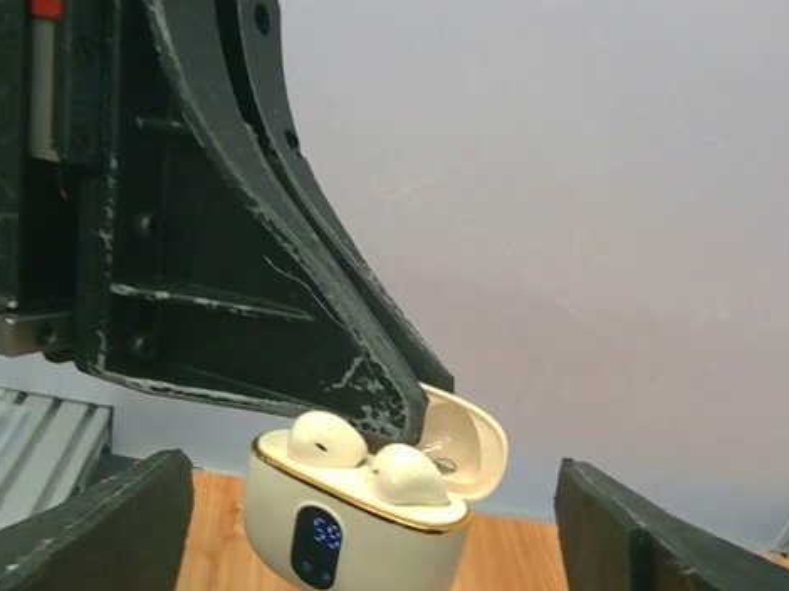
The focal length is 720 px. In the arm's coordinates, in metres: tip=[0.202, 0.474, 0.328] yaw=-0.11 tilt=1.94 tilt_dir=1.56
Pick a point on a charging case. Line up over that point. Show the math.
Charging case: at (365, 554)
Spot straight below the gripper: (371, 472)
Gap right in the image ≈ 0.001 m
Gap up in the image ≈ -0.013 m
Image right, in the arm's axes = (cos(yaw), sin(yaw)) = (cos(-0.11), sin(-0.11)) = (0.994, -0.110)
Image up, in the arm's axes = (-sin(yaw), cos(yaw)) = (0.110, 0.994)
Move = gap right * image right + gap up * image up = 0.001 * (0.994, -0.110) + (-0.013) * (0.110, 0.994) = (0.000, -0.013) m
Target = tip + move = (0.202, 0.474) + (0.000, -0.013) = (0.202, 0.461) m
Distance to move = sqrt(0.000^2 + (-0.013)^2) = 0.013 m
Lined up to begin with (within 0.02 m)? 0.013 < 0.02, so yes
